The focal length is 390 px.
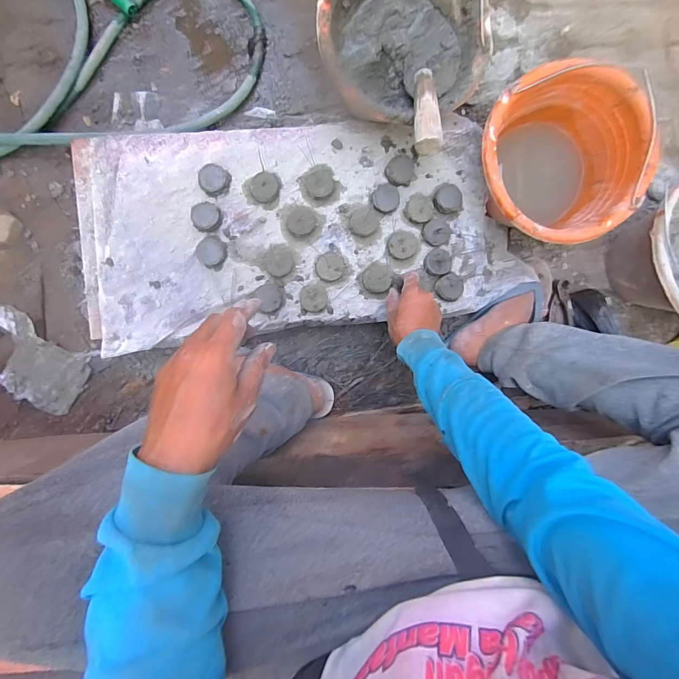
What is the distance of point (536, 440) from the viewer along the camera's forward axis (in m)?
0.37

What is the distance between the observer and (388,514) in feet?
1.31

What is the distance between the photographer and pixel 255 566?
0.34 m

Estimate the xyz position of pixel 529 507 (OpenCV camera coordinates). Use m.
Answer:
(0.158, 0.139, 0.334)

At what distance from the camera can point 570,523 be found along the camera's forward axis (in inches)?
11.87

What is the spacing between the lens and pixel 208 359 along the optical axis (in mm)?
287

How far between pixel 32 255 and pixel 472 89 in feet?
2.43

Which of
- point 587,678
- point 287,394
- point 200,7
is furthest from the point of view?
point 200,7

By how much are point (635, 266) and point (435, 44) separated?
0.49 metres

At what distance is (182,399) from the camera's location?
0.28 metres

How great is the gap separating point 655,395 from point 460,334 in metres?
0.28

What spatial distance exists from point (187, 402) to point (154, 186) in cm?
46.1

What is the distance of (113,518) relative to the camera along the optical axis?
10.72 inches

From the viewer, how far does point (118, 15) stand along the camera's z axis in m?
0.61

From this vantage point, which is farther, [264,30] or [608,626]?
[264,30]

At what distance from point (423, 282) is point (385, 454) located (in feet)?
0.92

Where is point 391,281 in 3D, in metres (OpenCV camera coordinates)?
(0.084, -0.097, 0.629)

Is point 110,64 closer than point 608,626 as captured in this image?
No

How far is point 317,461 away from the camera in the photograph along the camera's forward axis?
1.912 feet

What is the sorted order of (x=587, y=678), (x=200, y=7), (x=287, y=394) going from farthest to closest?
(x=200, y=7)
(x=287, y=394)
(x=587, y=678)

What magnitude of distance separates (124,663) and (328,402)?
0.46 m

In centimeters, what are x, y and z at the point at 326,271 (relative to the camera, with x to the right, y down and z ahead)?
(-2.1, -10.9, 60.8)
